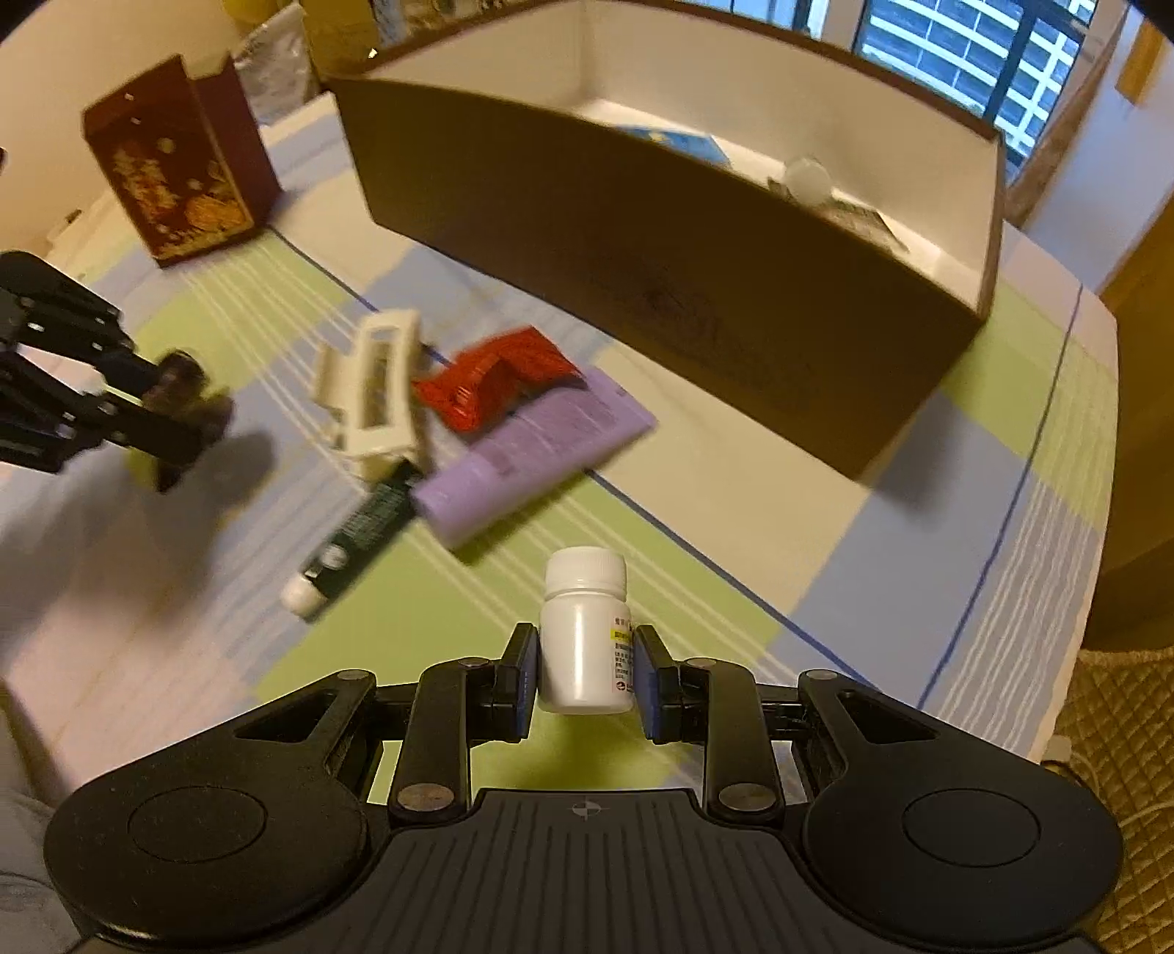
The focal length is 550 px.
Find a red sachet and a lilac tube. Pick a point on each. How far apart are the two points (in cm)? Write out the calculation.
Red sachet: pixel (491, 376), depth ≈ 23.0 cm
Lilac tube: pixel (569, 428), depth ≈ 22.9 cm
Gap in the image plane ≈ 4.1 cm
Depth gap = 23.0 - 22.9 = 0.1 cm
Total distance = sqrt(gap in the image plane^2 + depth gap^2) = sqrt(4.1^2 + 0.1^2) = 4.1 cm
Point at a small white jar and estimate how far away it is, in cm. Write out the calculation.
Location: (585, 627)
Edge pixels: (586, 546), (586, 713)
Size in pixels = 713 - 546 = 167 px
Real size ≈ 4.2 cm
Depth = focal length * real size / size in pixels = 550 * 4.2 / 167 = 13.8 cm
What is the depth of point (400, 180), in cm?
26.1
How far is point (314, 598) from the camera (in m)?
0.20
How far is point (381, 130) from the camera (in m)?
0.23
